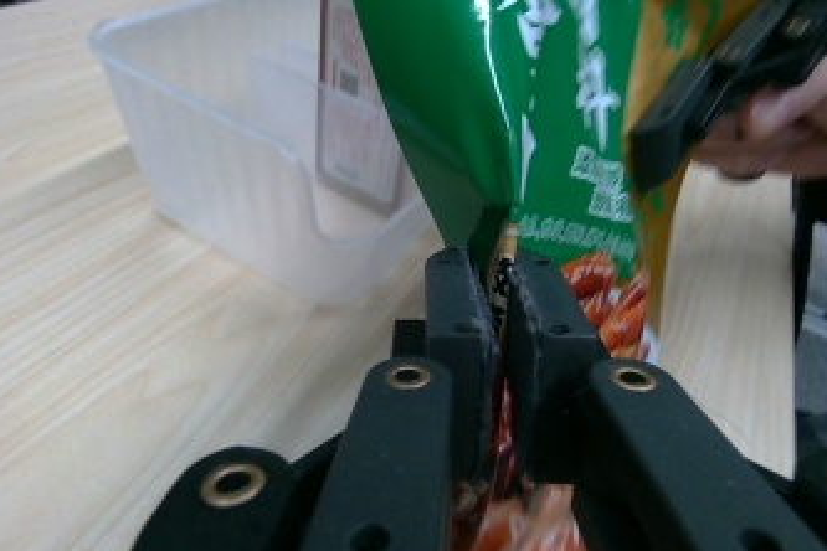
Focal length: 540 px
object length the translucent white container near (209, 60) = 16 cm
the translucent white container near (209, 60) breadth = 11 cm
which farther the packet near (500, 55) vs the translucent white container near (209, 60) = The translucent white container
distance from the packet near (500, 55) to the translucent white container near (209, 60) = 22 cm
